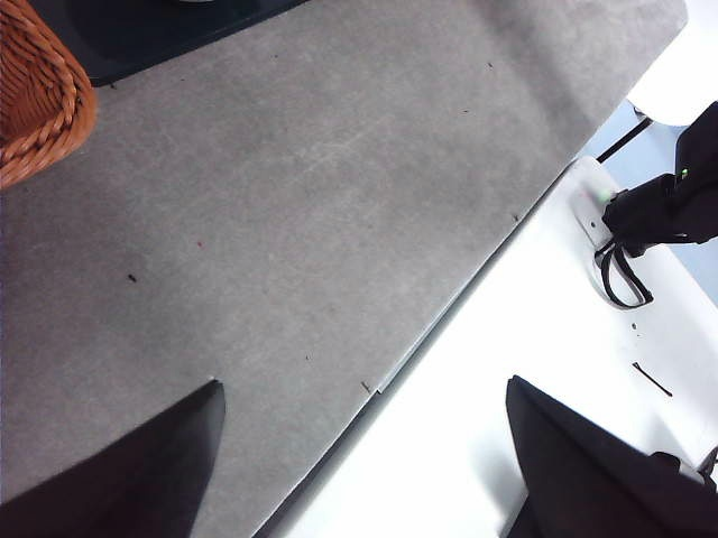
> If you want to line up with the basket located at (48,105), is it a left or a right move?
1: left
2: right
1
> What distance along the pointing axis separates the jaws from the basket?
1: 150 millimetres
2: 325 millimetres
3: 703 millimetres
1
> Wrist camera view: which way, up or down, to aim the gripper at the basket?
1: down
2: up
2
